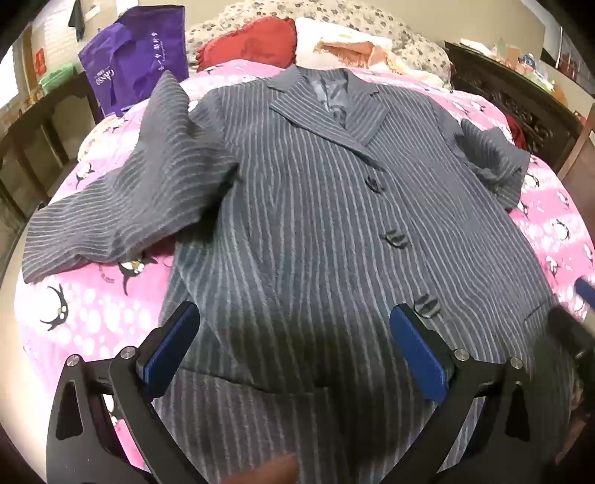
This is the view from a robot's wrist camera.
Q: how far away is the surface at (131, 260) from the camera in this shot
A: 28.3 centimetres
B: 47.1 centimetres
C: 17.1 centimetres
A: C: 17.1 centimetres
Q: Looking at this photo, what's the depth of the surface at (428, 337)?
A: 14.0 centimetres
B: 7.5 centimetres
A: B: 7.5 centimetres
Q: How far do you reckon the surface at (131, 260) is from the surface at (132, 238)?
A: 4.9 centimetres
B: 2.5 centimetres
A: B: 2.5 centimetres
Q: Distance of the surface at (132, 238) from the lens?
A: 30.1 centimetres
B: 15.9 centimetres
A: B: 15.9 centimetres
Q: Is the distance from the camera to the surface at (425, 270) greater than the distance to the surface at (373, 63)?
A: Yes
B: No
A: B: No
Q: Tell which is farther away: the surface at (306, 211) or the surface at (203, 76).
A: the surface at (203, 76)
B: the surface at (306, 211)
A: A: the surface at (203, 76)
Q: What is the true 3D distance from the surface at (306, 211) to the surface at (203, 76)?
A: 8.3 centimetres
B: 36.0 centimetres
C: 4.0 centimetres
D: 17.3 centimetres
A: B: 36.0 centimetres
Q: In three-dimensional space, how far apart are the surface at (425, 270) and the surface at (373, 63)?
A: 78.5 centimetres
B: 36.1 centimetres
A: A: 78.5 centimetres
